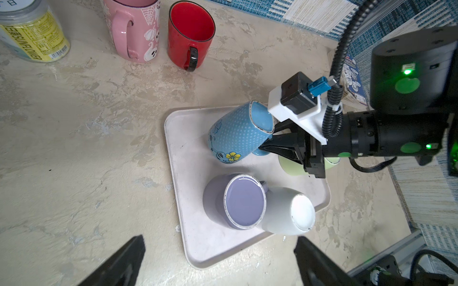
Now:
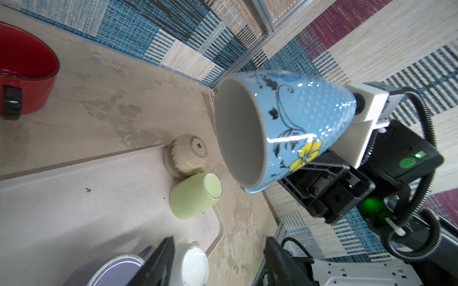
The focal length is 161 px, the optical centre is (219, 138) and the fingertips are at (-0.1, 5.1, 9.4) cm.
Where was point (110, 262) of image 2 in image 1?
[240, 175]
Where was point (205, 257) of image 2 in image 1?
[312, 208]
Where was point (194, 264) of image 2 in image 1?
[302, 208]
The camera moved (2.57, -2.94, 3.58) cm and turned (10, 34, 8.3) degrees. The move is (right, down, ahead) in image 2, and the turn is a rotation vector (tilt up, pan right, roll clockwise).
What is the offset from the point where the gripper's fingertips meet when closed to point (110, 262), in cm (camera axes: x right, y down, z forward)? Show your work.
Match in image 1: (240, 175)
Lens distortion: small, but non-square pixels can throw off triangulation
Depth ~ 18.1 cm
Right of the camera ~ -12.3 cm
Down from the camera ~ 13.2 cm
Offset = (right, down, depth) - fingertips = (-12.3, 13.2, 18.1) - (-0.1, 5.1, 9.4) = (-12.2, 8.1, 8.7) cm
Would closing now pinch that exact spot? no
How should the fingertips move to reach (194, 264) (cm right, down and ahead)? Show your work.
Match in image 1: (302, 208)
Lens distortion: small, but non-square pixels can throw off triangulation
Depth ~ 23.4 cm
Right of the camera ~ -3.6 cm
Down from the camera ~ 17.4 cm
Offset = (right, down, depth) - fingertips = (-3.6, 17.4, 23.4) - (-0.1, 5.1, 9.4) = (-3.5, 12.3, 14.0) cm
Would closing now pinch that exact spot? no
